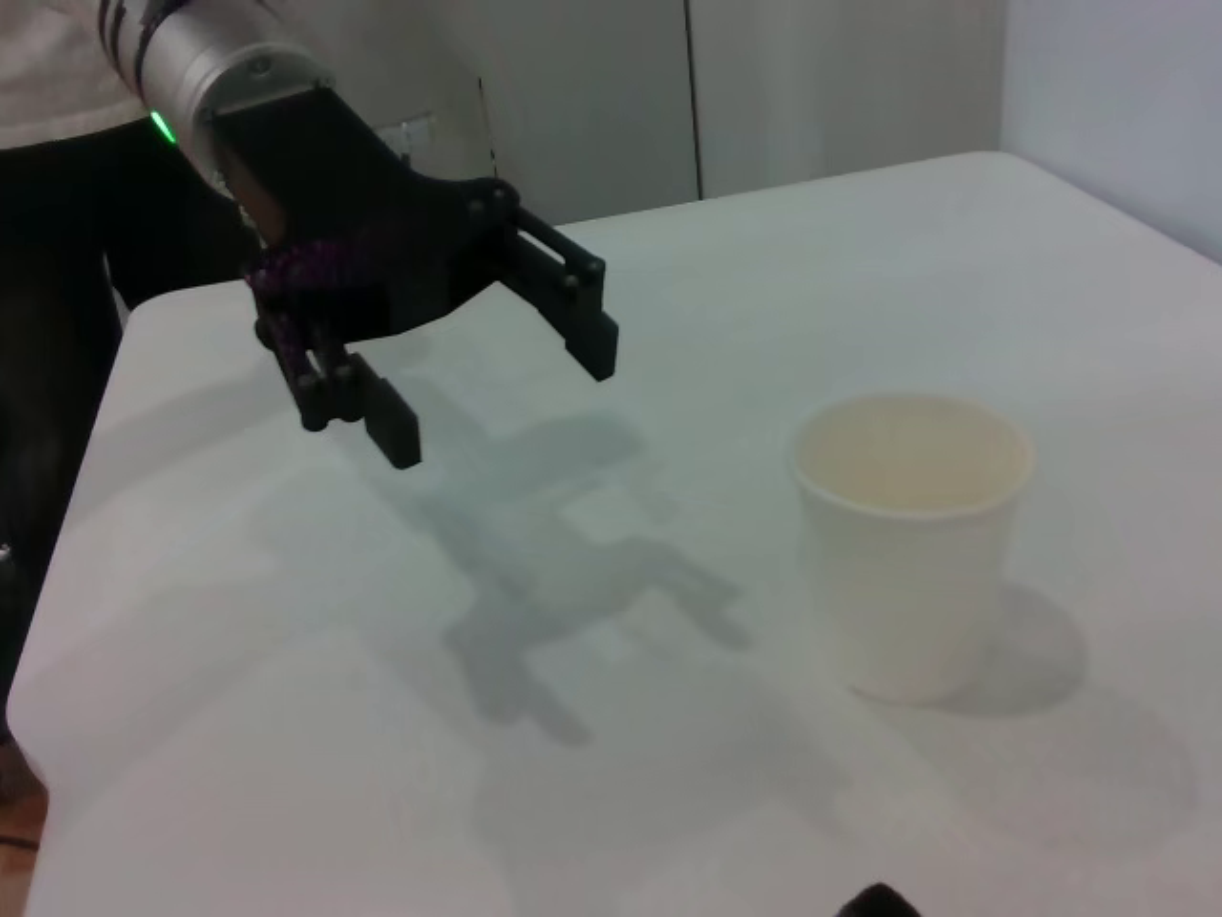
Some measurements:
Width-wise, the cup comes in at 6.2 cm.
Based on the photo, the length of the cup is estimated at 9.9 cm.
The estimated depth of the cup from the camera is 33.6 cm.
